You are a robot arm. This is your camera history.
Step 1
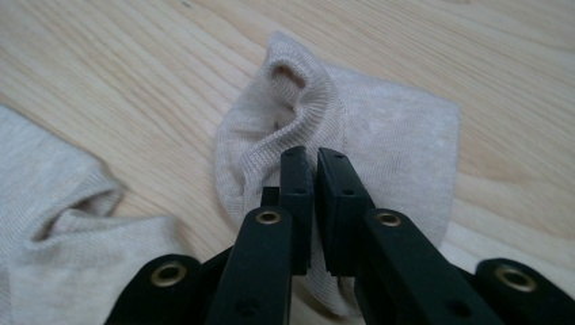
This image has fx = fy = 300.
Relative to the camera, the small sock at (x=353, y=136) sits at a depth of 11 centimeters.
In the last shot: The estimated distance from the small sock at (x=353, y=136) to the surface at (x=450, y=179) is 5 centimeters.
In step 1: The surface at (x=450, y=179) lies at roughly 12 centimeters from the camera.
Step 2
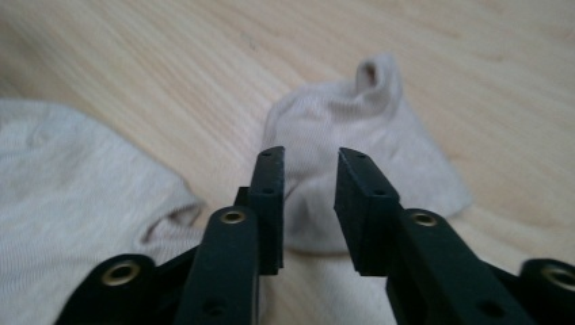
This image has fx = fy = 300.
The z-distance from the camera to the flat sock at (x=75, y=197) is 13 centimeters.
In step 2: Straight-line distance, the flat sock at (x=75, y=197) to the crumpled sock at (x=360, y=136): 13 centimeters.
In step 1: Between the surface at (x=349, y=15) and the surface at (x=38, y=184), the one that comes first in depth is the surface at (x=38, y=184).
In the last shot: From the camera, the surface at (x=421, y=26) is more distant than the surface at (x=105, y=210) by 9 centimeters.
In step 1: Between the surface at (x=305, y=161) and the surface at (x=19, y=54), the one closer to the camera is the surface at (x=305, y=161).
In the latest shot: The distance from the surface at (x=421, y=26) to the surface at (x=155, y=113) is 19 centimeters.
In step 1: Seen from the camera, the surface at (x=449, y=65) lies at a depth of 15 centimeters.
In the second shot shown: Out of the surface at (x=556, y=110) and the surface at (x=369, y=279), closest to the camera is the surface at (x=369, y=279).
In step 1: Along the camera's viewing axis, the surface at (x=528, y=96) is 15 centimeters out.
